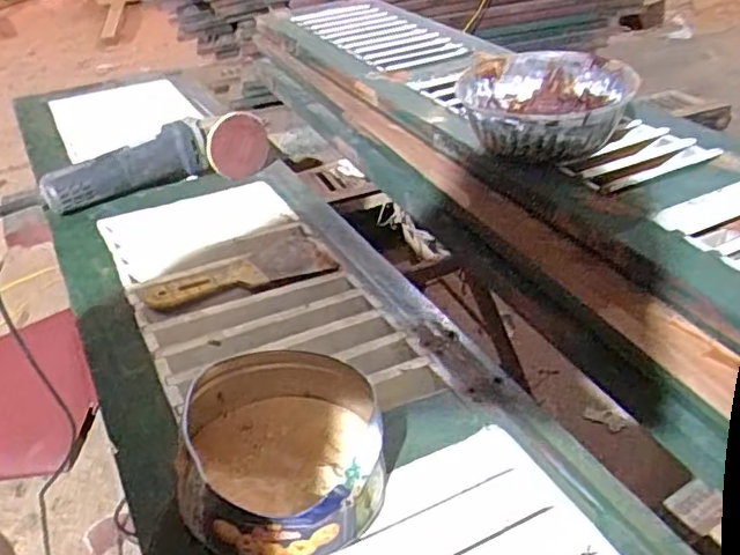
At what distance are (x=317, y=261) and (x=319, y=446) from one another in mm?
282

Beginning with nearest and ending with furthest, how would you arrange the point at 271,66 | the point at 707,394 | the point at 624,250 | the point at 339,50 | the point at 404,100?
the point at 707,394, the point at 624,250, the point at 404,100, the point at 339,50, the point at 271,66

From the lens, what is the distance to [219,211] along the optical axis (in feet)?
2.90

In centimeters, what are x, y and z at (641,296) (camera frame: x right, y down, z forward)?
(26.6, 1.9, 67.6)

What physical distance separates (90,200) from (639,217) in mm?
654

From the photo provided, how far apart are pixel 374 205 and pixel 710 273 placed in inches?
40.17

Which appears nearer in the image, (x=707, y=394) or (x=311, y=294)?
(x=707, y=394)

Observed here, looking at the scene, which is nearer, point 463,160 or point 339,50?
point 463,160

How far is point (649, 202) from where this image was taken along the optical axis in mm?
767

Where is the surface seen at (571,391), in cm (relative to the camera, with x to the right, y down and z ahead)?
(47.5, 26.8, 162.4)

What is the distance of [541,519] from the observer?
1.594ft

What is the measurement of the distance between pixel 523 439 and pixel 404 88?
719mm

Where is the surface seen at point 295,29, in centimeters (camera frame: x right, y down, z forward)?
(-15.4, -51.1, 142.3)

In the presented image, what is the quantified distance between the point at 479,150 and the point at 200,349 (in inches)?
19.04

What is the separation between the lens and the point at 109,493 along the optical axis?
5.060 feet

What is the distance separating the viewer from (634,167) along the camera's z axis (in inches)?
33.02

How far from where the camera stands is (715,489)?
0.59 metres

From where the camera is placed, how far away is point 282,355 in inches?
21.48

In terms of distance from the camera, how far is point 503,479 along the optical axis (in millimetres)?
514

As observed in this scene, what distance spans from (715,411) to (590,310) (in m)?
0.15

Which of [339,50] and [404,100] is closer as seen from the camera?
[404,100]

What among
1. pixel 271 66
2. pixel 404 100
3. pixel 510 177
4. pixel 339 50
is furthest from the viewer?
pixel 271 66

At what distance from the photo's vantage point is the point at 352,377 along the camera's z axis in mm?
545
